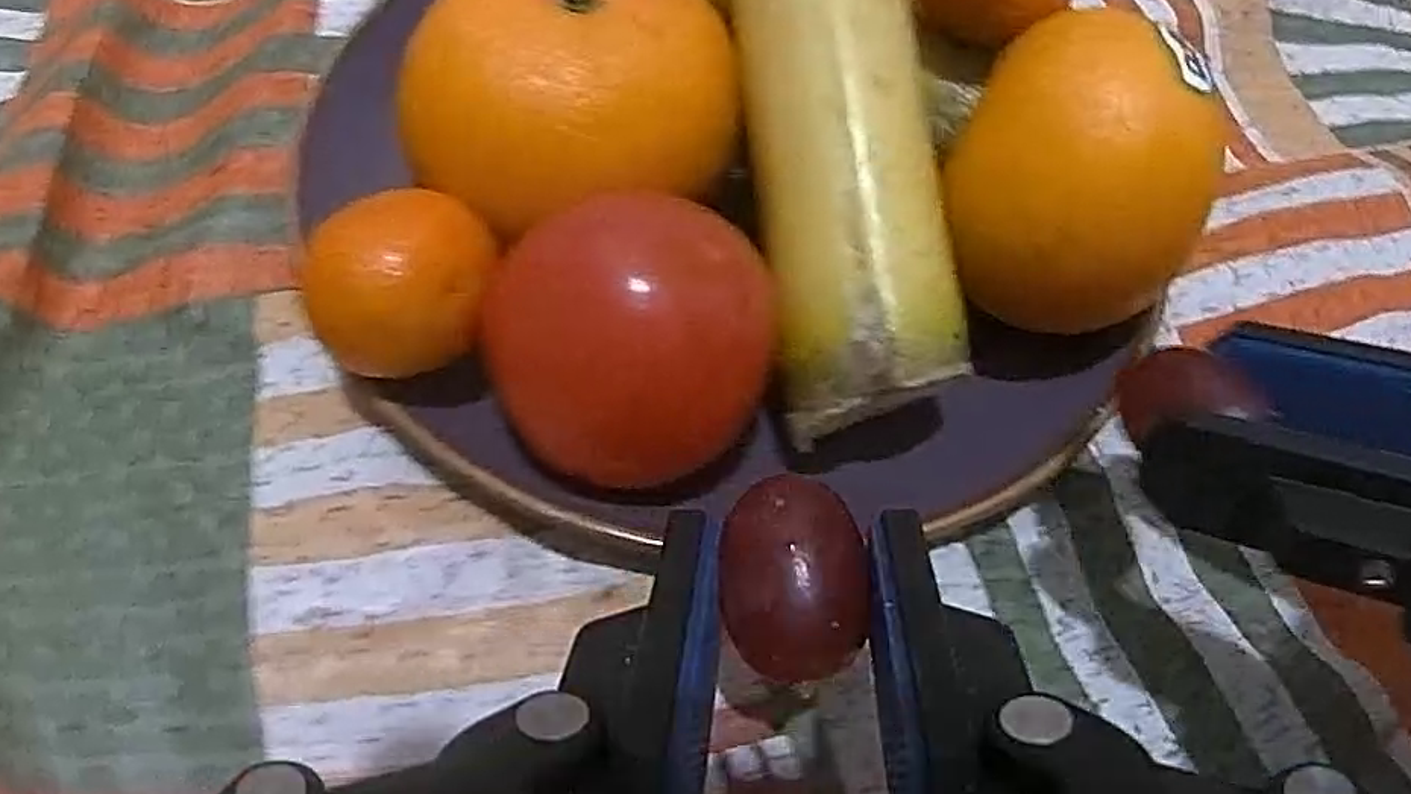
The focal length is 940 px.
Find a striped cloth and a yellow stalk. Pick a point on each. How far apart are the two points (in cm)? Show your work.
Striped cloth: pixel (41, 176), depth ≈ 16.0 cm
Yellow stalk: pixel (853, 131), depth ≈ 15.3 cm
Offset in the image plane ≈ 18.3 cm
Depth offset = 16.0 - 15.3 = 0.7 cm
Distance = sqrt(offset in the image plane^2 + depth offset^2) = sqrt(18.3^2 + 0.7^2) = 18.3 cm
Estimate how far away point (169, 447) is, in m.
0.146
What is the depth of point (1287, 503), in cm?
10.5
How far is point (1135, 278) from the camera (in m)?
0.155
